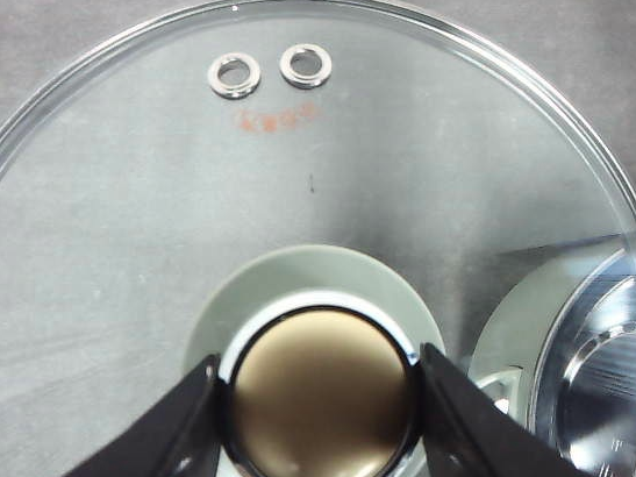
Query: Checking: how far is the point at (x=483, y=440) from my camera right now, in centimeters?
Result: 8.5
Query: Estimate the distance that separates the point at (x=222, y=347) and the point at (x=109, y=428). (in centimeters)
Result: 33.4
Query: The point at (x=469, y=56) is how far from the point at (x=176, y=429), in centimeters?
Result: 14.7
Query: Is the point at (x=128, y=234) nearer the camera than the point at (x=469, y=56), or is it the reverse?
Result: point at (x=469, y=56)
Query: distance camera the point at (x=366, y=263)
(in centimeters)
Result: 14.0
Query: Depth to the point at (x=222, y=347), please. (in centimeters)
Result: 12.6
